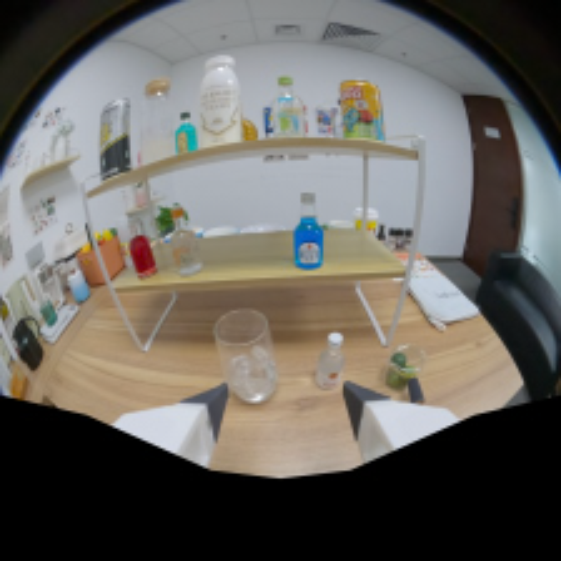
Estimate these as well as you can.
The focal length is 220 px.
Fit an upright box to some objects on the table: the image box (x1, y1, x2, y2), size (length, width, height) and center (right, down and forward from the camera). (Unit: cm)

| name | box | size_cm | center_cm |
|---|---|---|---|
| clear drinking glass | [213, 308, 278, 403] | [6.5, 6.5, 13.6] | [-4.0, 11.1, 26.9] |

